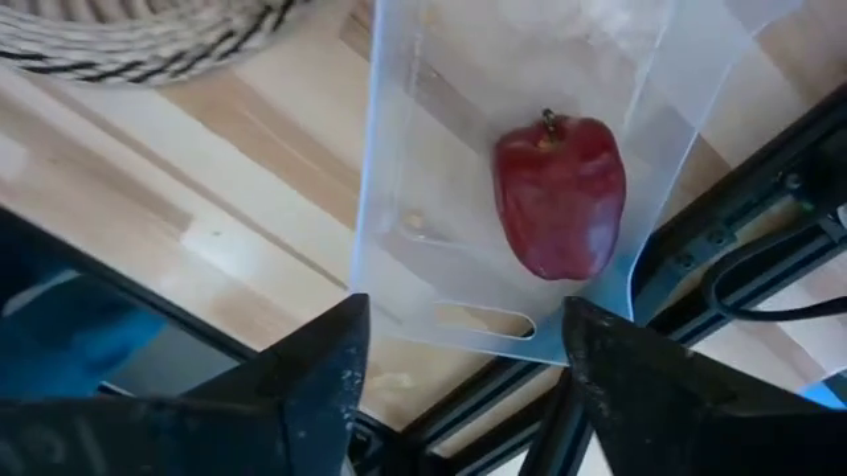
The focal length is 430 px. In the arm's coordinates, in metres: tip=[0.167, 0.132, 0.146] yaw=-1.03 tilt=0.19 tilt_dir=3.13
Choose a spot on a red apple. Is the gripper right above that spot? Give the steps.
Red apple: pixel (559, 198)
Where the gripper would land: (476, 138)
Offset right in the image ≈ 0.041 m
Offset up in the image ≈ -0.013 m
Image right, in the arm's axes = (cos(yaw), sin(yaw)) = (cos(-1.03), sin(-1.03)) = (0.515, -0.857)
Image up, in the arm's axes = (-sin(yaw), cos(yaw)) = (0.857, 0.515)
Move = offset right × image right + offset up × image up = 0.041 × (0.515, -0.857) + (-0.013) × (0.857, 0.515) = (0.010, -0.042) m
Goal = tip + move = (0.167, 0.132) + (0.010, -0.042) = (0.177, 0.090) m
Distance to move = √(0.010² + (-0.042)²) = 0.043 m
Lined up (within 0.02 m)? 0.043 ≥ 0.02, so no
